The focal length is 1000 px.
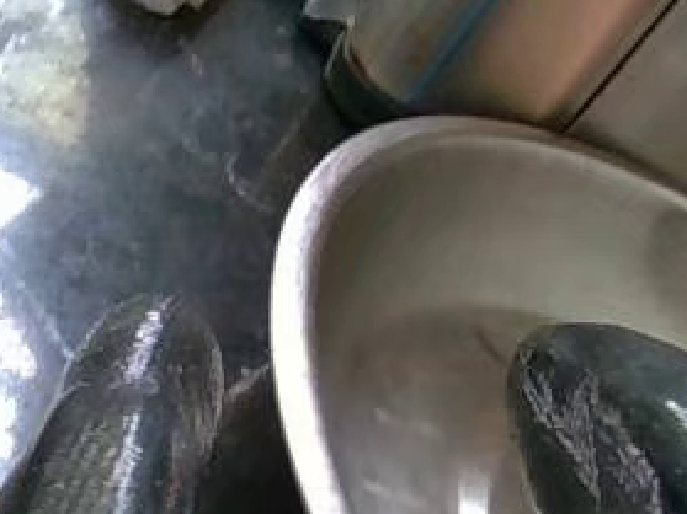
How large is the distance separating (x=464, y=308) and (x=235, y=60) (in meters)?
0.090

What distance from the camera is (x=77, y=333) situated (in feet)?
0.487

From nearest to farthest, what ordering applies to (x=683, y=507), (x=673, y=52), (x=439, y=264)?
(x=683, y=507)
(x=439, y=264)
(x=673, y=52)

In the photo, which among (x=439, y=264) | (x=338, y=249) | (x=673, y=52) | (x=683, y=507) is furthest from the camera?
(x=673, y=52)

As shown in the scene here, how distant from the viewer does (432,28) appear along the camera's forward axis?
0.240 m

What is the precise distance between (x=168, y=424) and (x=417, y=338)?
0.367 ft

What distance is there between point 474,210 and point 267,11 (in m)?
0.104

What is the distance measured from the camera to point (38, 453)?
71 millimetres

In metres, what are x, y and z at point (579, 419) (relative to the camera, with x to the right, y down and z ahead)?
(0.019, 0.013, 0.083)

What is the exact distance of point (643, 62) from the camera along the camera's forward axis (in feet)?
0.777

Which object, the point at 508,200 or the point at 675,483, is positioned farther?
the point at 508,200

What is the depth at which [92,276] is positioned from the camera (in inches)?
6.29

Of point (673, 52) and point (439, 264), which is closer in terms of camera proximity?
point (439, 264)

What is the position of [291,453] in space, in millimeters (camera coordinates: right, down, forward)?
(-6, 21, 104)

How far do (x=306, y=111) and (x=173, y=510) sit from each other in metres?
0.183

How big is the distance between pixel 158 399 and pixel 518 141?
141mm

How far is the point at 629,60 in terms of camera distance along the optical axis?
0.236m

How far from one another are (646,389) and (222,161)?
0.465 ft

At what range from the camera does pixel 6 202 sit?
0.534ft

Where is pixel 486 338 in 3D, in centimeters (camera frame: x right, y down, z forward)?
(2.7, 1.6, 19.5)

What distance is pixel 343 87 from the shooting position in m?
0.249

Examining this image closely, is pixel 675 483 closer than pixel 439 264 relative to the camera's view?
Yes

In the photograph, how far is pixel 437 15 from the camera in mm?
240
